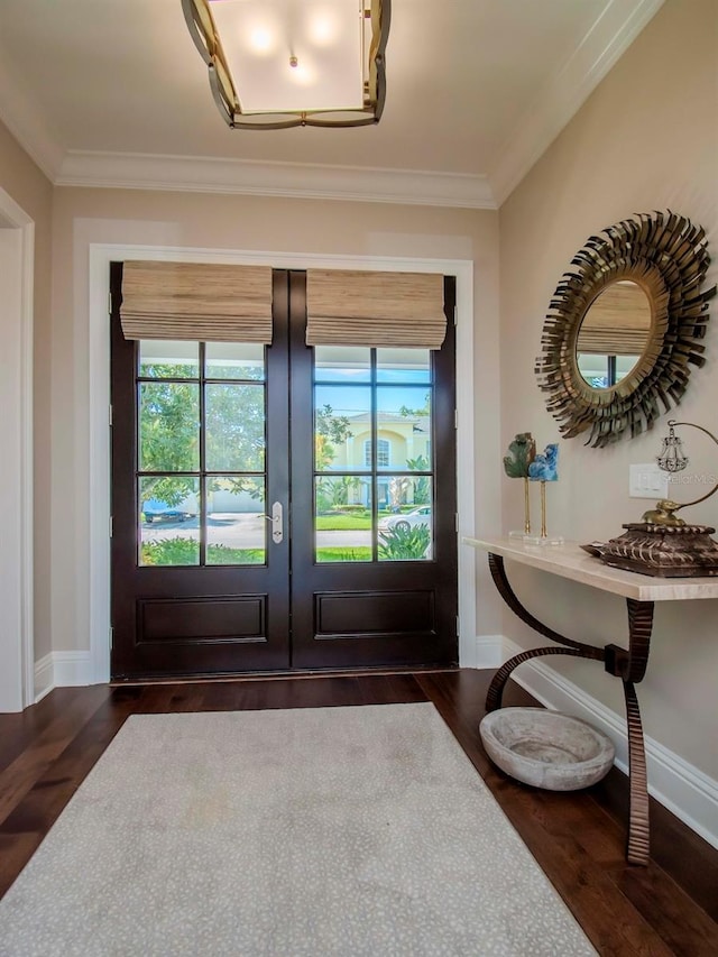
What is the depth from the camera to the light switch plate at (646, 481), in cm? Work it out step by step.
Opposite edges: (628, 481), (669, 481)
True span across the line of sight ≈ 14.5 cm
Span in the image = 669 - 628 = 41 px
Focal length ≈ 500 px
Distance from the camera = focal length × true span / span in the image = 500 × 14.5 / 41 = 176.8 cm
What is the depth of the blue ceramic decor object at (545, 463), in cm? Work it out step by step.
Opposite edges: (548, 444), (548, 482)
True span across the line of sight ≈ 16.1 cm
Span in the image = 482 - 444 = 38 px
Distance from the camera = focal length × true span / span in the image = 500 × 16.1 / 38 = 211.8 cm
